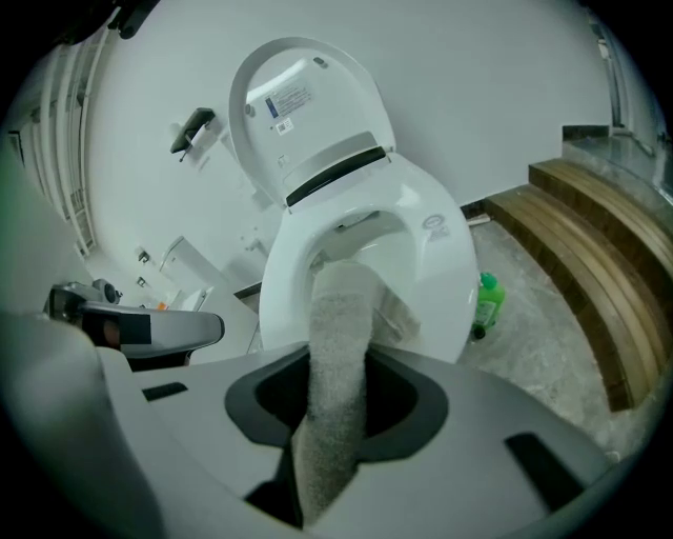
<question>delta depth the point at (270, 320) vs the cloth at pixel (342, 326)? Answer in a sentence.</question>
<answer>Seen from the camera, the point at (270, 320) lies further off than the cloth at pixel (342, 326) by about 132 millimeters.</answer>
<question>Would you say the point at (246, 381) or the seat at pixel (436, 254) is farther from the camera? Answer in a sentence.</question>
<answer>Of the point at (246, 381) and the seat at pixel (436, 254), the more remote from the camera is the seat at pixel (436, 254).</answer>
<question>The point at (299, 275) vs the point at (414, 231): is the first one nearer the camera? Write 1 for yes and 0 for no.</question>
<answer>0</answer>
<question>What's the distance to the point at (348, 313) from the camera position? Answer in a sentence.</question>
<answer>The distance between the lens and the point at (348, 313) is 87 millimeters.</answer>
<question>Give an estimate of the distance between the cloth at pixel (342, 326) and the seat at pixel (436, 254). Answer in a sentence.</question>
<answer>The Euclidean distance from the cloth at pixel (342, 326) to the seat at pixel (436, 254) measures 132 millimeters.</answer>
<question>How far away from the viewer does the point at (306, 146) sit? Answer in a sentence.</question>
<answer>The point at (306, 146) lies at roughly 405 millimeters from the camera.</answer>
